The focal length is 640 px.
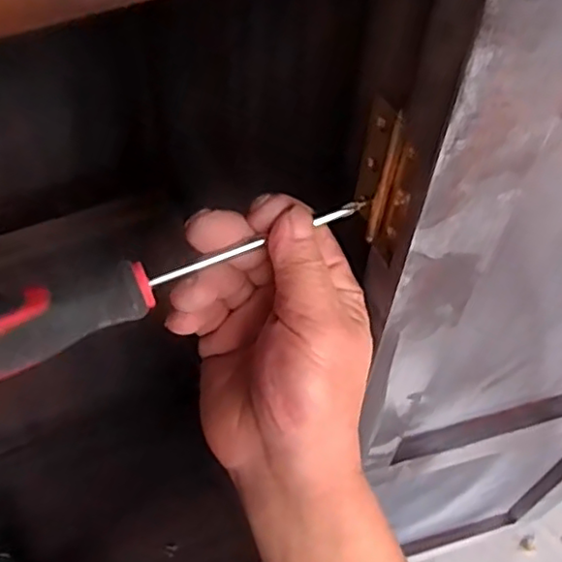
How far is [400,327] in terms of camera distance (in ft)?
1.018

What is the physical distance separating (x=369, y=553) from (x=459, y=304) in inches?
4.96

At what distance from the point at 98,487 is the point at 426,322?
0.644 metres

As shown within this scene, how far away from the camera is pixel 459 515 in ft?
2.364

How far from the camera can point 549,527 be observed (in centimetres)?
94.3

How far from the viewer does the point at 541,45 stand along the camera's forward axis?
208 millimetres

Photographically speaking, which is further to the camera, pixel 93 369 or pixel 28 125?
pixel 93 369

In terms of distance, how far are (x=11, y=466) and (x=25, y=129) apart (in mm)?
461

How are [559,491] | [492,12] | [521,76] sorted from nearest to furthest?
[492,12] < [521,76] < [559,491]

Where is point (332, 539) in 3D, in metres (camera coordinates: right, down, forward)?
(0.023, 0.113, 0.266)

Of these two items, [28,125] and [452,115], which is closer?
[452,115]

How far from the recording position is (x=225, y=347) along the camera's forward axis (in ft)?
1.004

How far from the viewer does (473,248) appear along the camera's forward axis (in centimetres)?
27.9

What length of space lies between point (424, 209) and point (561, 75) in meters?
0.061

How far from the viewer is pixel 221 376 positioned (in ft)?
0.972

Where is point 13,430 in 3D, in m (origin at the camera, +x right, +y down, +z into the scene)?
(-0.356, 0.200, 0.821)

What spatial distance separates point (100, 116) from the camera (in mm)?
595

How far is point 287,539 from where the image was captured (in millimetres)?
271

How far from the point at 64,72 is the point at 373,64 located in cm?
36.5

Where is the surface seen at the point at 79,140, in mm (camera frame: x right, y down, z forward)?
(-184, -125, 601)

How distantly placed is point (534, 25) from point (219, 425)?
0.192 m

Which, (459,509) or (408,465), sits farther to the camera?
(459,509)

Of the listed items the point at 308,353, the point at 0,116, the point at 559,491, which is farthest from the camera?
the point at 559,491
